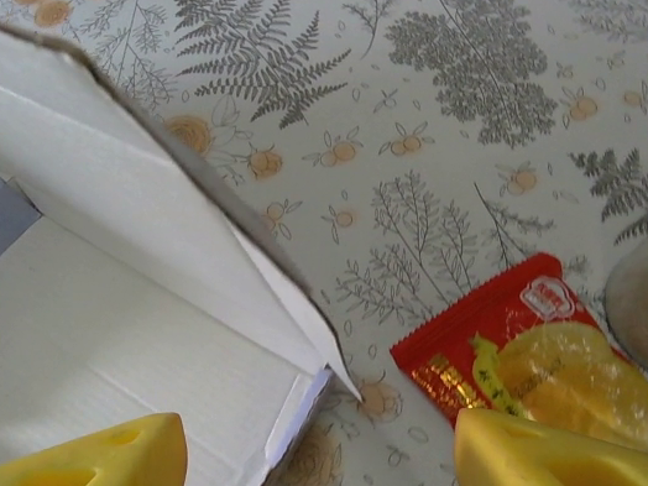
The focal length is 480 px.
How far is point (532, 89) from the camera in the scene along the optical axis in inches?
10.77

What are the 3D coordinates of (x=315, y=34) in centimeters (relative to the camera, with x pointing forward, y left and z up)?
(31.3, 0.5, 13.5)

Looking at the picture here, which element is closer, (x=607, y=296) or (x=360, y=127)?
(x=607, y=296)

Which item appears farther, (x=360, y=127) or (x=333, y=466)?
(x=360, y=127)

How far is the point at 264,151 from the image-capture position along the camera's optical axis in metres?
0.275

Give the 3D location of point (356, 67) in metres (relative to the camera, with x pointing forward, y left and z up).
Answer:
(0.296, -0.020, 0.107)

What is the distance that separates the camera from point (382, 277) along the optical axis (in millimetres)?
233

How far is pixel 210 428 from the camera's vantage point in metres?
0.211

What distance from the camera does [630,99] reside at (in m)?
0.263

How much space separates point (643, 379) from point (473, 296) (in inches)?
2.72

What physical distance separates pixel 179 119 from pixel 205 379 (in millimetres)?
160

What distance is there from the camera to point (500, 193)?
246mm

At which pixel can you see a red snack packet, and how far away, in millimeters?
(539, 369), 193 millimeters

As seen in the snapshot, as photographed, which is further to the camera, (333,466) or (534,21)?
(534,21)

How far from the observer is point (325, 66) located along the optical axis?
299 millimetres

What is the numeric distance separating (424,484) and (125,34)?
1.098 feet

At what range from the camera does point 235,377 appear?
219 mm

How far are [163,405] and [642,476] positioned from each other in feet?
0.644
